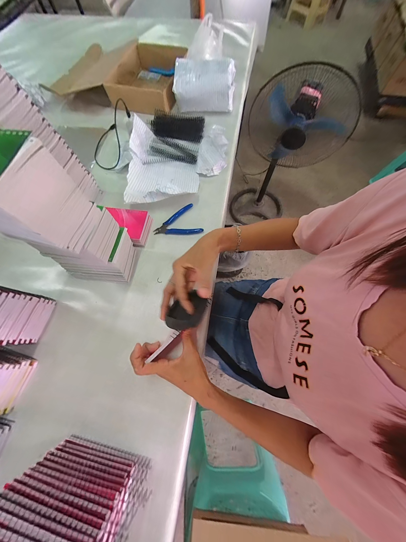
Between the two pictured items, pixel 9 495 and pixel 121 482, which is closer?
pixel 9 495

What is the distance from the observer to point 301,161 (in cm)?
84.0

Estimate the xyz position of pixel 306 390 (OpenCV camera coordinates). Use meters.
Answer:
(0.141, 0.162, 0.252)

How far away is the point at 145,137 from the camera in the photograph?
1.833ft

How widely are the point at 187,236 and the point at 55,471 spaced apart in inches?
17.74

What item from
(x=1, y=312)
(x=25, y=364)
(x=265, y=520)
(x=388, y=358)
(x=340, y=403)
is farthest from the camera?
(x=265, y=520)

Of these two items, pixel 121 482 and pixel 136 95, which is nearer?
pixel 121 482

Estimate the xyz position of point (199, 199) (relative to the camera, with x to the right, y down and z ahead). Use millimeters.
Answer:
(-9, -195, 507)

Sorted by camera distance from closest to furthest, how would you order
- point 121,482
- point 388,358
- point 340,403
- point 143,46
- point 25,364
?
point 388,358 < point 340,403 < point 121,482 < point 25,364 < point 143,46

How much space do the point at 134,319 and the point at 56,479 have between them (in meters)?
0.237

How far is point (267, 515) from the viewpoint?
0.451 m

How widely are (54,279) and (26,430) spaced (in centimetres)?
28.8

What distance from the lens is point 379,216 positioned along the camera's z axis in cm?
21.5

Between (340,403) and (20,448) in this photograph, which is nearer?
(340,403)

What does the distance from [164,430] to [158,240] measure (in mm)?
392

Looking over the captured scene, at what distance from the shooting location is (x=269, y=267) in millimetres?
1240

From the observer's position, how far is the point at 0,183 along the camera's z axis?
173mm

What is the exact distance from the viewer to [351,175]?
1376 mm

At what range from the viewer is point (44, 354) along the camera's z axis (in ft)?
1.262

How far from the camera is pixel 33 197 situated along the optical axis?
20.8 centimetres

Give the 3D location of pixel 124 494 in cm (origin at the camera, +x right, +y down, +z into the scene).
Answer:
(-10.8, 30.6, 25.6)

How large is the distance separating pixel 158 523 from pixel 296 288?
431 mm

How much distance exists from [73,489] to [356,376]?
1.238 feet
